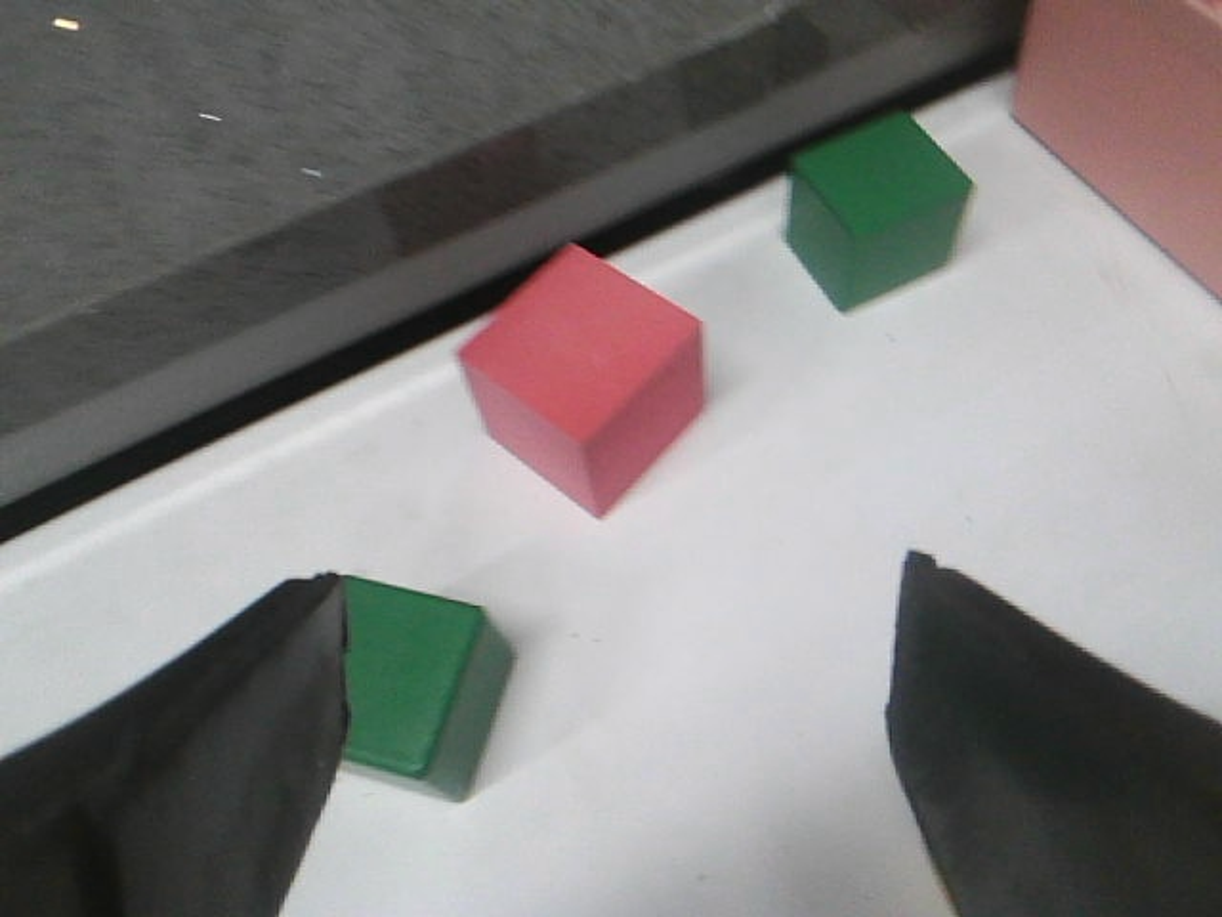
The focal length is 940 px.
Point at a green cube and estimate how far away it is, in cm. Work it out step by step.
Location: (421, 682)
Opposite edges: (392, 777), (434, 597)
Span in pixels = sqrt((434 - 392)^2 + (777 - 597)^2) = 185 px
Actual span ≈ 5.0 cm
Depth = focal length * actual span / span in pixels = 940 * 5.0 / 185 = 25.4 cm
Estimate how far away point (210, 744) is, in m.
0.083
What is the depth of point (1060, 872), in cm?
7.7
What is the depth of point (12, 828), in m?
0.064
